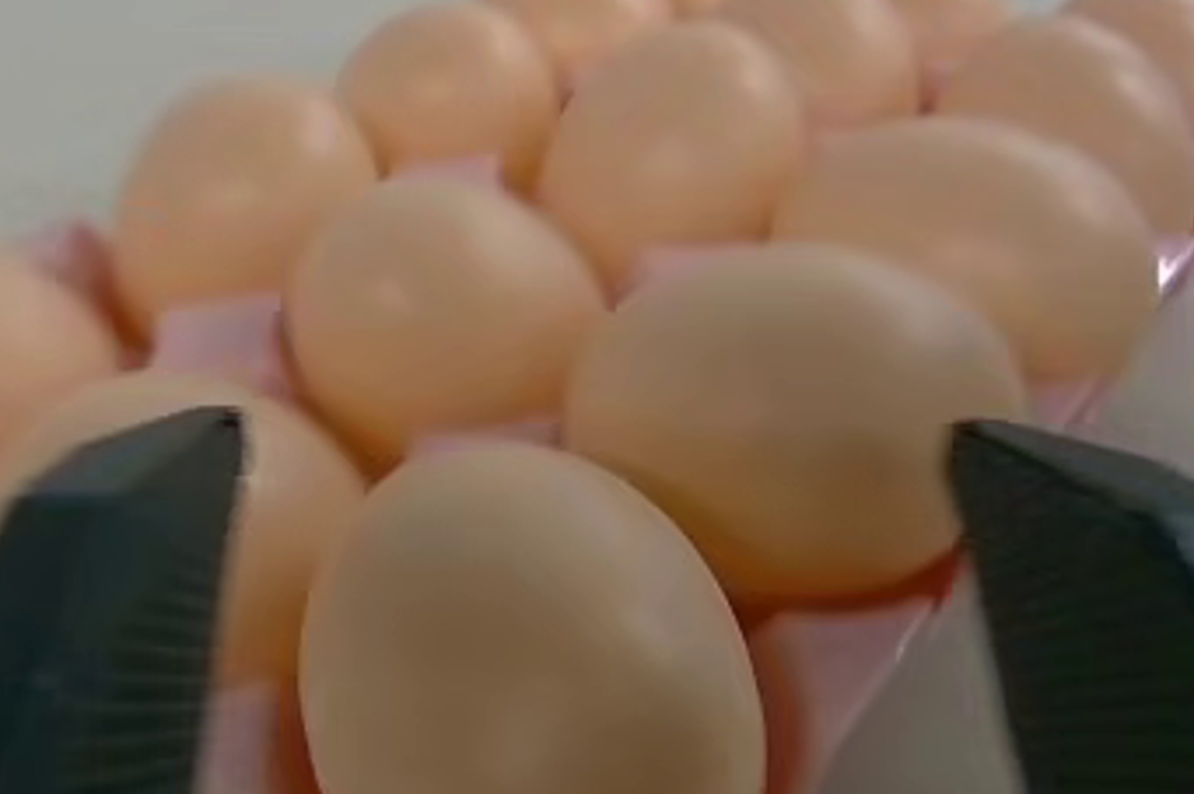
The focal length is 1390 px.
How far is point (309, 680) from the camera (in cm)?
11.6
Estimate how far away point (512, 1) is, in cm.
24.0
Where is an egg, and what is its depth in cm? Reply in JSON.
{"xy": [530, 701], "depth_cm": 10.5}
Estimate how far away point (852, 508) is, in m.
0.129
